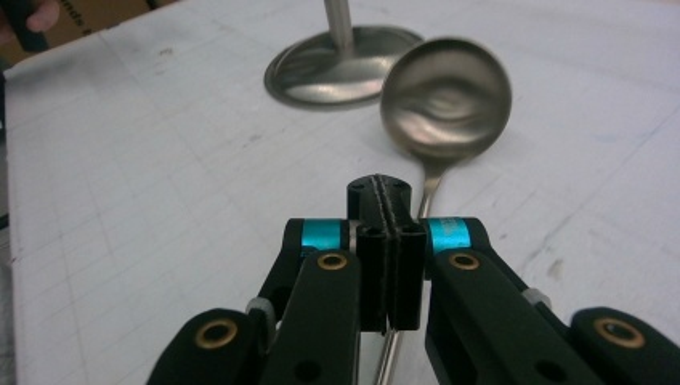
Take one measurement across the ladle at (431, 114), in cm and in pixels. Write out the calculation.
True size ≈ 6.6 cm
Edge pixels: (388, 76), (476, 154)
Size in pixels = √((476 - 388)² + (154 - 76)²) = 118 px
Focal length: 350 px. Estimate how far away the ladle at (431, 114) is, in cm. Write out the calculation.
Distance = focal length × true size / size in pixels = 350 × 6.6 / 118 = 19.6 cm
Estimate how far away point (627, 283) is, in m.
0.141
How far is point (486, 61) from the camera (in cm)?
18.1
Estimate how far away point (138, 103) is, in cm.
32.6
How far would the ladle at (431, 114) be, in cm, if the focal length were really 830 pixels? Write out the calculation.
Distance = focal length × true size / size in pixels = 830 × 6.6 / 118 = 46.4 cm
